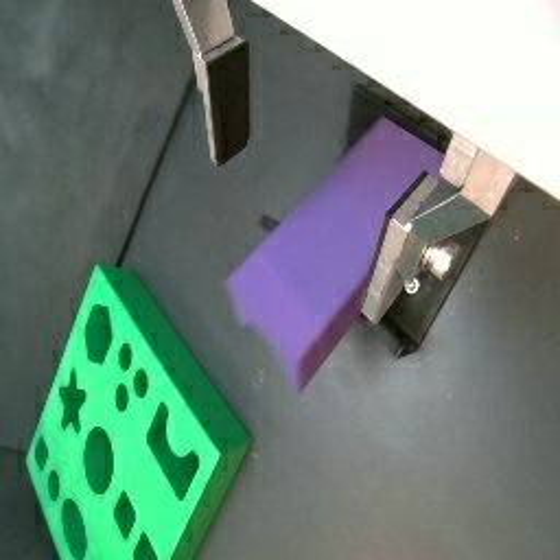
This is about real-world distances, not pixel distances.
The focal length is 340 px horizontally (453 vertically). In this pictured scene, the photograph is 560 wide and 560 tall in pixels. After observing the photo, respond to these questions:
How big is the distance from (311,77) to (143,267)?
25.8cm

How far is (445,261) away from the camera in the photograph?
24.7 centimetres

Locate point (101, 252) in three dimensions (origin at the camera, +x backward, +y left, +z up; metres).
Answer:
(-0.432, 0.218, 0.028)

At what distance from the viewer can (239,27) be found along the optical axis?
1.228ft

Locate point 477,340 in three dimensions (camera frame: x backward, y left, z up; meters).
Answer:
(-0.241, -0.145, -0.031)

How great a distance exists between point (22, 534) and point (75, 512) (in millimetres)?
91

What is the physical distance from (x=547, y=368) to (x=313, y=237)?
0.547 feet

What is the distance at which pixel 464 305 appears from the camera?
24.7 cm

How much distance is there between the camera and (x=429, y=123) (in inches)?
10.55

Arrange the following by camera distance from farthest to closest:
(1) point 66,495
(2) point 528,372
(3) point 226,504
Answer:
(1) point 66,495
(3) point 226,504
(2) point 528,372

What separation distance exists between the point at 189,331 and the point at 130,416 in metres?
0.087

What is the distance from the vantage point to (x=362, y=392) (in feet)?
0.920

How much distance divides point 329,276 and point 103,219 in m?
0.335

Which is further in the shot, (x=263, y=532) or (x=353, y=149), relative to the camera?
(x=263, y=532)

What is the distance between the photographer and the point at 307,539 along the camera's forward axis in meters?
0.294

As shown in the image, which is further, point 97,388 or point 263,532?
point 97,388

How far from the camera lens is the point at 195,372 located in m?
0.352

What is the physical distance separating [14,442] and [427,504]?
0.538 meters

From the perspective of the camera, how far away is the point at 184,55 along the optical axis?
1.272ft

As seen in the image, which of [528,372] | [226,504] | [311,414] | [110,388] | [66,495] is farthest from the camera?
[66,495]

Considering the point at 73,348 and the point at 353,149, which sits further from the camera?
the point at 73,348

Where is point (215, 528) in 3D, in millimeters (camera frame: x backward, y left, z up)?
(-343, 59, -186)

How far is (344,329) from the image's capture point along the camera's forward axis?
206 millimetres
